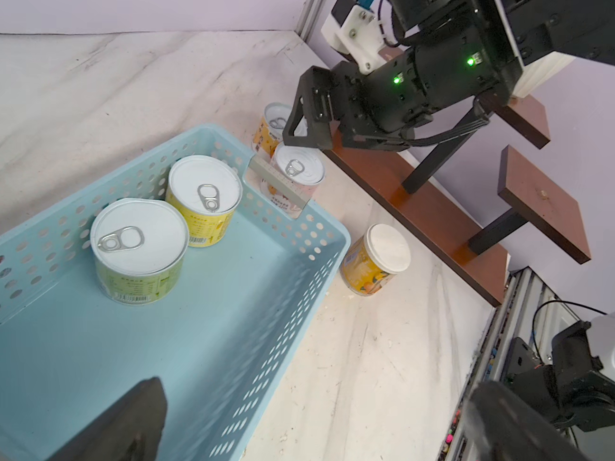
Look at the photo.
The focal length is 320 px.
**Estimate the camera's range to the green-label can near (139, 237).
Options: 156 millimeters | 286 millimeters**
286 millimeters

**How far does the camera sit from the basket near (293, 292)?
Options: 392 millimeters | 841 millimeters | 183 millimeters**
392 millimeters

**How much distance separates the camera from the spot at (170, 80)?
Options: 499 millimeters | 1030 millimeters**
499 millimeters

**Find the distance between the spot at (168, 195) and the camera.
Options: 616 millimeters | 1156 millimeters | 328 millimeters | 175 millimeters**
328 millimeters

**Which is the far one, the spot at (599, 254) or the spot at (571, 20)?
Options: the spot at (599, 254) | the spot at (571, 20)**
the spot at (599, 254)

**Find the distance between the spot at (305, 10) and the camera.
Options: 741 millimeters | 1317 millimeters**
741 millimeters

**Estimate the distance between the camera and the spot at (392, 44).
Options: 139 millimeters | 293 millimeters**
293 millimeters

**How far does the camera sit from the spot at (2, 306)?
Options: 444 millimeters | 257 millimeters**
257 millimeters

